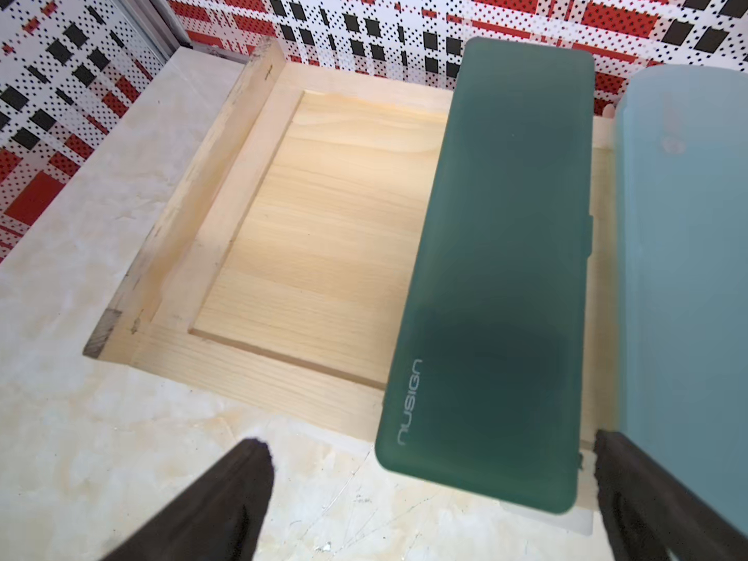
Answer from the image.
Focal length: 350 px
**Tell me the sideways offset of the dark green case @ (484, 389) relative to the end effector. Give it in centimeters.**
right 2.1 cm

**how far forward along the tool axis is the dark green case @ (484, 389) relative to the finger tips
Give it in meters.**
0.035 m

